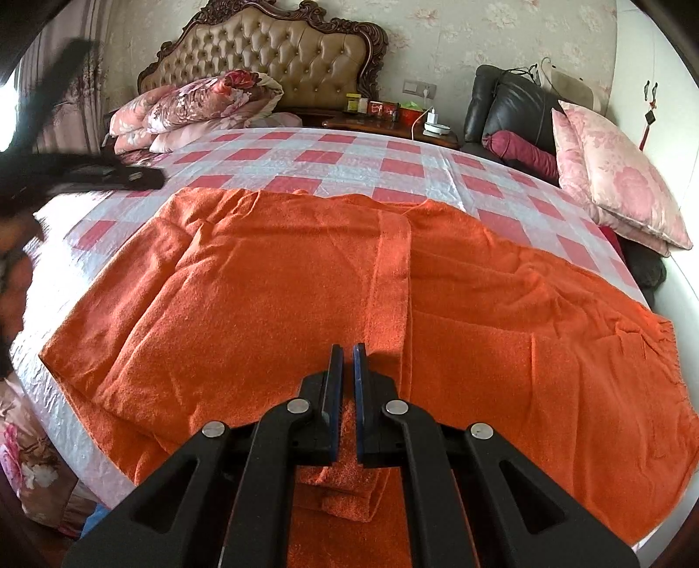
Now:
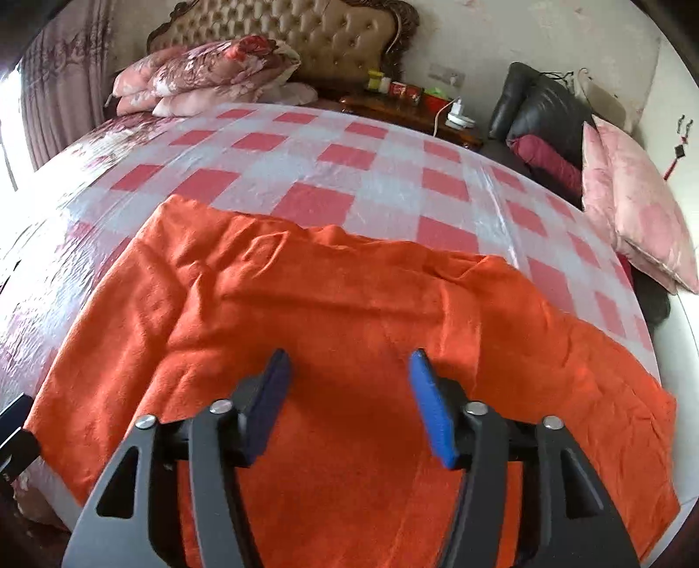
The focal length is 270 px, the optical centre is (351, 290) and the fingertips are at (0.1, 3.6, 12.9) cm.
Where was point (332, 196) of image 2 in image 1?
[304, 181]
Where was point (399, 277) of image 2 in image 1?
[343, 208]
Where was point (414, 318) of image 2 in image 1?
[355, 232]
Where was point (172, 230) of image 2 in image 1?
[182, 206]
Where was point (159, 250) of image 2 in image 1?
[172, 219]
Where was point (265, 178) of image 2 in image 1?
[252, 176]
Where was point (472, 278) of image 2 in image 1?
[413, 215]
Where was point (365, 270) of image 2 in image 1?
[315, 204]
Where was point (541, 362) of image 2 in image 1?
[483, 267]
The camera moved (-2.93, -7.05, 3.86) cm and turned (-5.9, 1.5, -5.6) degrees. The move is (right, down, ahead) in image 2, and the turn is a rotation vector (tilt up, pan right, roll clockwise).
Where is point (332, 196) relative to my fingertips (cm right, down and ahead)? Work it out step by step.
In image 1: (304, 181)
Lens distortion: too large to triangulate
Estimated depth ≈ 22.2 cm
Right of the camera ≈ -1.6 cm
Down from the camera ≈ -8.0 cm
From the fingertips = (right, down, depth) − fingertips = (-1.6, -8.0, 22.2) − (0.1, 3.6, 12.9) = (-1.7, -11.6, 9.3) cm
Would the fingertips close on that exact spot? no
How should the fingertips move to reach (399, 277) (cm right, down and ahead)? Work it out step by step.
In image 1: (343, 208)
Lens distortion: small
Corrected for the turn = (343, 208) rotated by (5.9, -1.5, 5.6) degrees = (345, 176)
Parallax in y = 176 − 277 = -101 px
Pixels from centre = 176 − 290 = -114 px
Depth = (focal length × move down − pixels from centre × move ahead) ÷ parallax = (270 × (-7.05) − (-114) × 3.86) ÷ (-101) = (-1903.5 − (-440.04)) ÷ (-101) = -1463.46 ÷ (-101) = 14.5 cm
Right of the camera = (x − centre x) × depth ÷ focal length = (399 − 351) × 14.5 ÷ 270 = 2.6 cm
Down from the camera = (y − centre y) × depth ÷ focal length = (277 − 290) × 14.5 ÷ 270 = -0.7 cm
From the fingertips = (right, down, depth) − fingertips = (2.6, -0.7, 14.5) − (0.1, 3.6, 12.9) = (2.5, -4.3, 1.6) cm
Would the fingertips close on that exact spot? no
